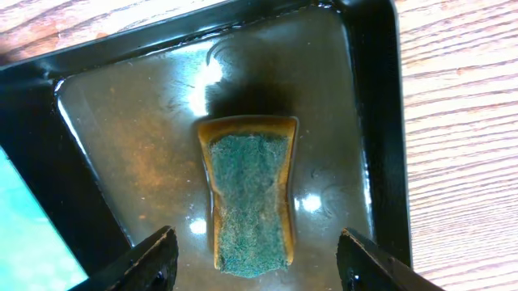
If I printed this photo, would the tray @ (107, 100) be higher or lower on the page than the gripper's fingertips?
Higher

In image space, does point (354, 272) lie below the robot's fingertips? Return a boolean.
True

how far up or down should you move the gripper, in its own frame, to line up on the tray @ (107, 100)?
0.031 m up

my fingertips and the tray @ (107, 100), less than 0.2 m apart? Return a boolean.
True

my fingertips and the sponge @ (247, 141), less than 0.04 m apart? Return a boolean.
False

